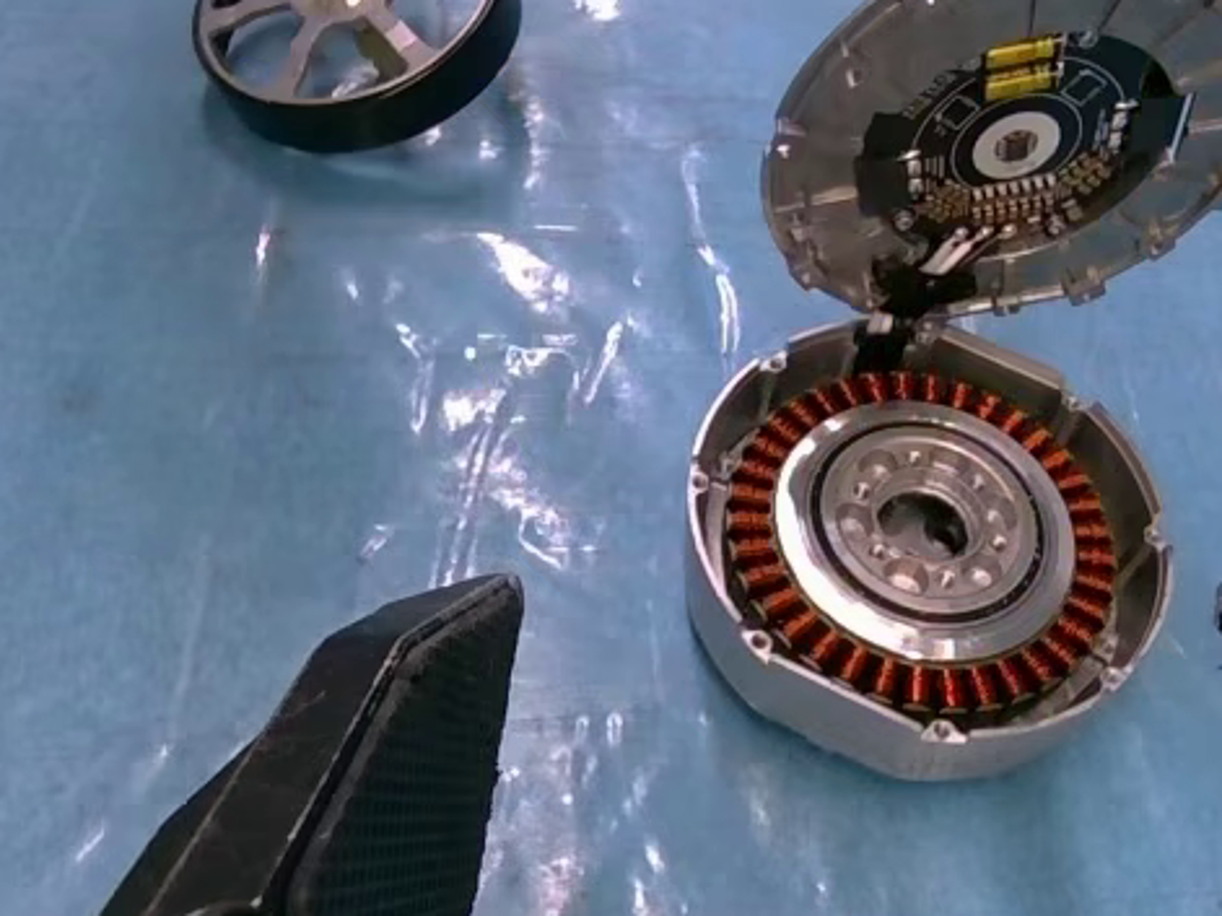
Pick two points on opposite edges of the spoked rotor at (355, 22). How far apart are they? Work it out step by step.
Physical size ~ 8.3 cm
Edges: (193, 22), (517, 22)
Size in the image = 517 - 193 = 324 px
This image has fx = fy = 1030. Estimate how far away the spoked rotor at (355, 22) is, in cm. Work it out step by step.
Depth = focal length * physical size / size in the image = 1030 * 8.3 / 324 = 26.4 cm
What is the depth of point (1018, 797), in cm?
19.9
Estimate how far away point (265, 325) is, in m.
0.23
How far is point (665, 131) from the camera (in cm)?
28.8
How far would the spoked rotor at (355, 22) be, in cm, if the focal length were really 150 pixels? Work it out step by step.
Depth = focal length * physical size / size in the image = 150 * 8.3 / 324 = 3.8 cm
